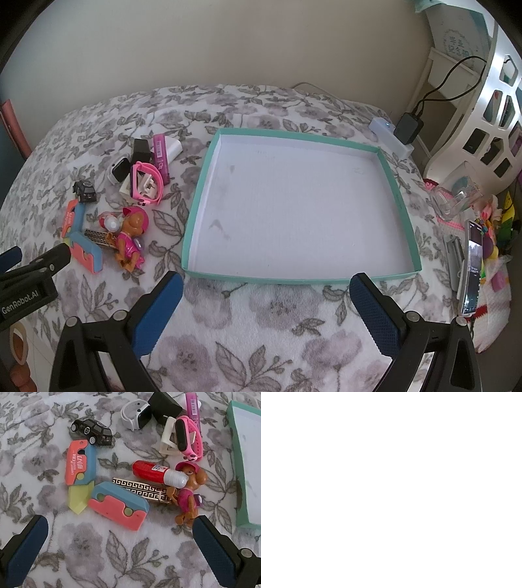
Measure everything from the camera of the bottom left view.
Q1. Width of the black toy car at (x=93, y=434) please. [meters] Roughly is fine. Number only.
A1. 0.03

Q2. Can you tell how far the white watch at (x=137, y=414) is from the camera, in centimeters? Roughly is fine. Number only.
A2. 26

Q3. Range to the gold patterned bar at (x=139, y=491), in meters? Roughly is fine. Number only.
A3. 0.22

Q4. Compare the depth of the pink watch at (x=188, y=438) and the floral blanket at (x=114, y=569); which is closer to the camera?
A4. floral blanket

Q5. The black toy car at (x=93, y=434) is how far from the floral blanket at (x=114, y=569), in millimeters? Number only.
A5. 187

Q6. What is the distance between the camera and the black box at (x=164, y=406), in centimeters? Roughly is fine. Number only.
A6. 25

